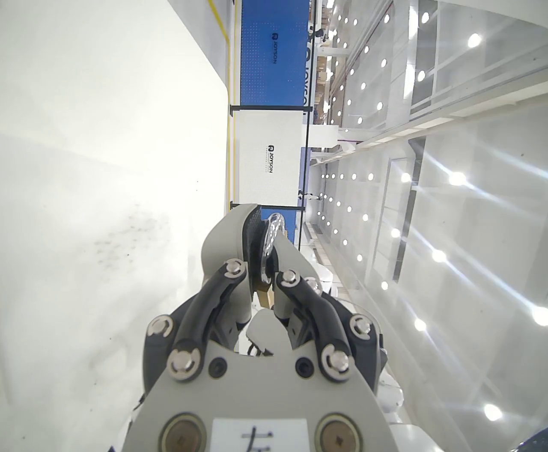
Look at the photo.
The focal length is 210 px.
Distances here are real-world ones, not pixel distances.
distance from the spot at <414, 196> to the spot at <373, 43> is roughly 24.8 ft
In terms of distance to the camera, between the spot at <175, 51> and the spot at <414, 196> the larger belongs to the spot at <414, 196>.
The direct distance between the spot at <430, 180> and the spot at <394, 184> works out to 5.0 ft.
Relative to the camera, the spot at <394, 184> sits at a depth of 27.8 ft.
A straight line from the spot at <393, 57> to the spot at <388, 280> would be 30.3 ft long.
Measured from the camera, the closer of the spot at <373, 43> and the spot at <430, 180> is the spot at <430, 180>.
